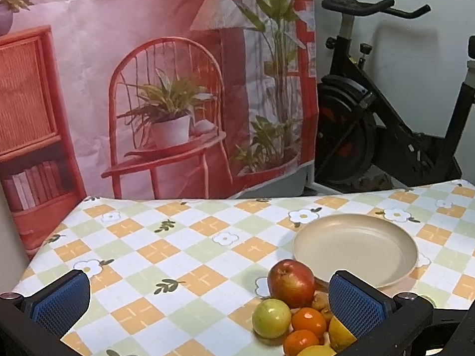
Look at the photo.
Query: Width of the red apple please. Use centimeters. Format: JSON
Result: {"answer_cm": 6.5}
Query: distance camera the plate
Use centimeters. Format: JSON
Result: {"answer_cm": 55.0}
